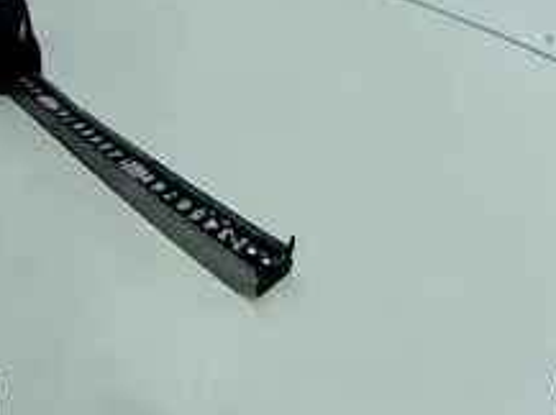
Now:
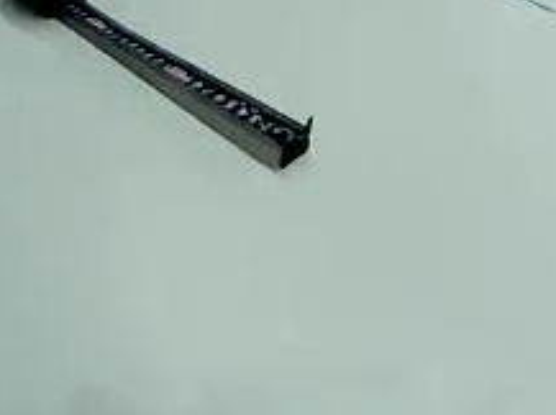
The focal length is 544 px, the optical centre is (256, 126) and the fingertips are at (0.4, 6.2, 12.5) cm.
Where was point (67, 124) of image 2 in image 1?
[10, 232]
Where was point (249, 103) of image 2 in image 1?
[219, 213]
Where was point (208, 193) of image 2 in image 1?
[168, 329]
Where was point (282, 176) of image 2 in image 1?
[257, 307]
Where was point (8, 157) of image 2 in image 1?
out of view
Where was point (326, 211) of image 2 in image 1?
[307, 344]
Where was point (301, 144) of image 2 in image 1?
[280, 269]
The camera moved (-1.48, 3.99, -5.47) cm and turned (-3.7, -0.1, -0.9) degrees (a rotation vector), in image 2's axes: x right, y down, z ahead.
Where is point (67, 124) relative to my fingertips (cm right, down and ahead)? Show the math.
In image 1: (10, 232)
Lens distortion: too large to triangulate
Depth ~ 33.1 cm
Right of the camera ~ -12.0 cm
Down from the camera ~ -0.1 cm
From the fingertips = (right, down, depth) - fingertips = (-12.0, -0.1, 33.1) - (0.4, 6.2, 12.5) = (-12.4, -6.3, 20.6) cm
Would closing now pinch that exact spot? no
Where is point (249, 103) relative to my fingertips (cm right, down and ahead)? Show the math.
In image 1: (219, 213)
Lens distortion: small
Corrected for the turn = (219, 213) rotated by (3.7, 0.1, 0.9) degrees = (219, 177)
Parallax in y = 177 - 103 = 74 px
Pixels from centre = 177 - 126 = 51 px
Depth = (focal length * move down - pixels from centre * move ahead) / parallax = (544 * 3.99 - 51 * (-5.47)) / 74 = (2170.56 - (-278.97)) / 74 = 2449.53 / 74 = 33.1 cm
Right of the camera = (x - centre x) * depth / focal length = (249 - 256) * 33.1 / 544 = -0.4 cm
Down from the camera = (y - centre y) * depth / focal length = (103 - 126) * 33.1 / 544 = -1.4 cm
From the fingertips = (right, down, depth) - fingertips = (-0.4, -1.4, 33.1) - (0.4, 6.2, 12.5) = (-0.8, -7.6, 20.6) cm
Would closing now pinch that exact spot? no
